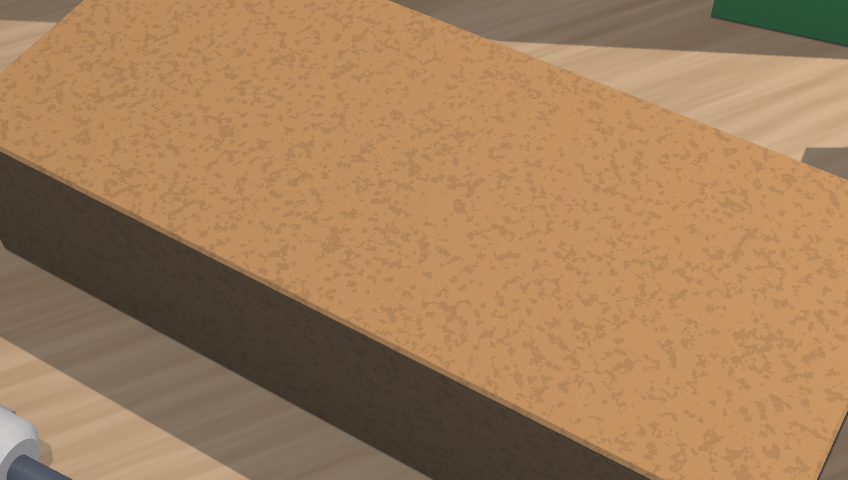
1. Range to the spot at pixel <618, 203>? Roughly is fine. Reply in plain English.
Depth: 10 in.
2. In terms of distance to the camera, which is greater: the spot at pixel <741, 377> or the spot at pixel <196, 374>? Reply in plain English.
The spot at pixel <196, 374> is further away.
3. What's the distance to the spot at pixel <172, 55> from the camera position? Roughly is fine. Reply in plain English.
It's about 12 in away.
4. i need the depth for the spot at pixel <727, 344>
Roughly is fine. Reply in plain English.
The depth is 9 in.
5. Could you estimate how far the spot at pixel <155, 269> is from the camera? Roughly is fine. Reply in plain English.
Approximately 11 in.
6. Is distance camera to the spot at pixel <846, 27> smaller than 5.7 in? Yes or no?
No.
